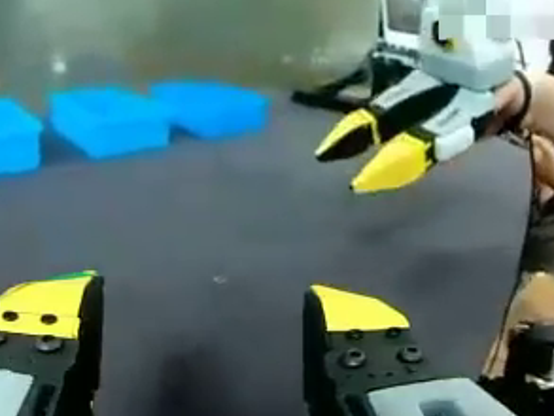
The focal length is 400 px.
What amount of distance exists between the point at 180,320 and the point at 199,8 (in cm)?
73.3

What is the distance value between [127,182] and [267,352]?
24.9 centimetres

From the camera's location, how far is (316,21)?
108.2cm

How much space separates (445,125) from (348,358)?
0.762ft

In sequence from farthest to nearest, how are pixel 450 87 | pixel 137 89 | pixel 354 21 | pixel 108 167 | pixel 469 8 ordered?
pixel 354 21
pixel 137 89
pixel 108 167
pixel 450 87
pixel 469 8

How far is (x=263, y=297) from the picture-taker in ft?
0.853

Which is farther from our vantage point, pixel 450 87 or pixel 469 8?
pixel 450 87

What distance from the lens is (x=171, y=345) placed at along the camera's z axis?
0.681 ft

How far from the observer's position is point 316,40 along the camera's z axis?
1111 millimetres

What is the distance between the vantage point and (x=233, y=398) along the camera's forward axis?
18.3 centimetres

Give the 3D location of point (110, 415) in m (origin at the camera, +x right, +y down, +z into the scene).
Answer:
(-0.069, 0.100, 0.157)

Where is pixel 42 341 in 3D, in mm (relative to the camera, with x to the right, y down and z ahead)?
(-49, 33, 75)

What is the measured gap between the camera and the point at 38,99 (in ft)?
1.923

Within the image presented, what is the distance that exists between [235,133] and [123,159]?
199 millimetres

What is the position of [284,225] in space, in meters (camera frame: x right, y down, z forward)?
(0.007, 0.016, 0.352)

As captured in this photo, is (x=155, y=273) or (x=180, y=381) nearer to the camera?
(x=180, y=381)

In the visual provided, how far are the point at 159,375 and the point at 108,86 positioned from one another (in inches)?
25.25

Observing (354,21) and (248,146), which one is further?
(354,21)

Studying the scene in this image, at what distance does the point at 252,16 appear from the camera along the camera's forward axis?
88.4cm

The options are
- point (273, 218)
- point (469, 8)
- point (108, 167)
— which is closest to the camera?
point (469, 8)

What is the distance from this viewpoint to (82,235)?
0.286 metres

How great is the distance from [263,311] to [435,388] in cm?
18.5

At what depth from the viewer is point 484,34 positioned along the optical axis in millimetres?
251
